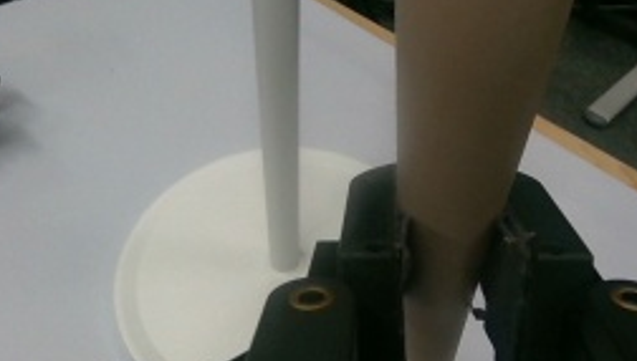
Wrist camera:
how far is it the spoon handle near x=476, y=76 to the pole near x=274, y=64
7.3 inches or so.
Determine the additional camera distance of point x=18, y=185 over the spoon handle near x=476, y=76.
My estimate is 14.0 inches.
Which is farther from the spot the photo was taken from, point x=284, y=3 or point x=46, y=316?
point x=46, y=316
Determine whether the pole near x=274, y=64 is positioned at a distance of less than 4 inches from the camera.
No.
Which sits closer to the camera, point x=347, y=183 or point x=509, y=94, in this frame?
Point x=509, y=94 is closer.
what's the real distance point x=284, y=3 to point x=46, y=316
Just about 9.8 inches.
